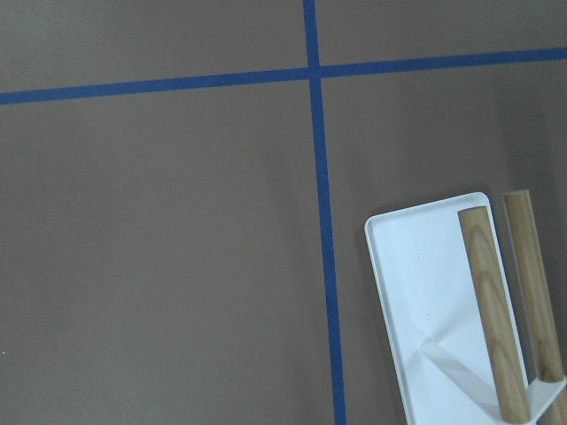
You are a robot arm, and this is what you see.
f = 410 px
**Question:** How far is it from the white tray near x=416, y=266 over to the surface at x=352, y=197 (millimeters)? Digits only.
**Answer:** 80

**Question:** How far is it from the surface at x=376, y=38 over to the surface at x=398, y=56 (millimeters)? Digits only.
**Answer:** 24

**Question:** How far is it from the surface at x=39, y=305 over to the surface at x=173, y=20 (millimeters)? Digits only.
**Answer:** 269

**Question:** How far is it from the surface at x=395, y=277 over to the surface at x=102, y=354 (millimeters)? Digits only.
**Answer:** 259

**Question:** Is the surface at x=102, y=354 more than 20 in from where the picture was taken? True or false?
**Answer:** False.

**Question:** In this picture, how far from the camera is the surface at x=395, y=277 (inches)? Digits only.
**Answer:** 13.8

